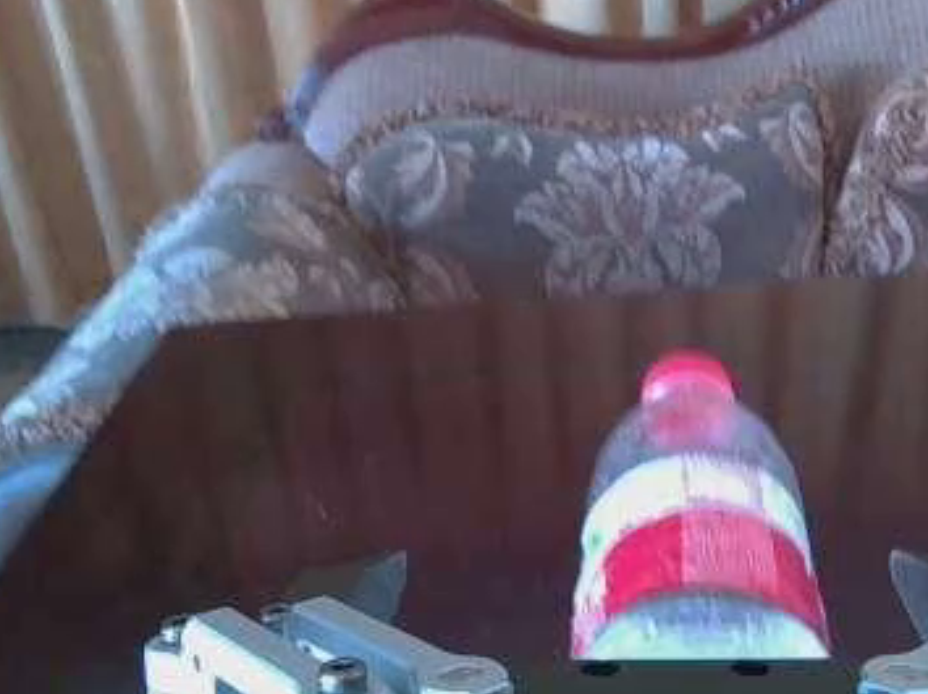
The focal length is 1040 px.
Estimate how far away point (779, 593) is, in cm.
23.6
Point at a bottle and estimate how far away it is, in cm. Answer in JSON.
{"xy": [696, 569], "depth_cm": 23.9}
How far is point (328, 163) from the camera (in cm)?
148.0
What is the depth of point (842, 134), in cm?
150.6
